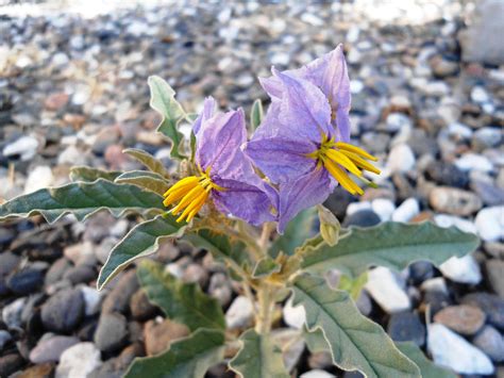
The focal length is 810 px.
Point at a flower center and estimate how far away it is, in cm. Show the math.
Pixel: (345, 161)
Endpoints: (319, 147), (374, 184)
Span in pixels = sqrt((374 - 319)**2 + (184 - 147)**2) = 66 px
Physical span ~ 1.1 cm
Distance = focal length * physical span / span in pixels = 810 * 1.1 / 66 = 13.5 cm
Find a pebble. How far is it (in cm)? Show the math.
Pixel: (456, 351)
Endpoints: (427, 334), (491, 373)
Span in pixels = sqrt((491 - 427)**2 + (373 - 334)**2) = 75 px
Physical span ~ 1.7 cm
Distance = focal length * physical span / span in pixels = 810 * 1.7 / 75 = 18.4 cm
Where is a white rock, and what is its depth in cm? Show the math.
Pixel: (387, 290)
Endpoints: (371, 270), (403, 310)
Span in pixels = sqrt((403 - 371)**2 + (310 - 270)**2) = 51 px
Physical span ~ 1.3 cm
Distance = focal length * physical span / span in pixels = 810 * 1.3 / 51 = 20.6 cm
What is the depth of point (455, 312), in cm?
19.9
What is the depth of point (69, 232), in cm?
22.7
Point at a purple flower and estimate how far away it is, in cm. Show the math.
Pixel: (308, 135)
Endpoints: (281, 231), (315, 61)
Span in pixels = sqrt((315 - 281)**2 + (231 - 61)**2) = 173 px
Physical span ~ 2.8 cm
Distance = focal length * physical span / span in pixels = 810 * 2.8 / 173 = 13.1 cm
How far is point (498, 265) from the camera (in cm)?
21.0
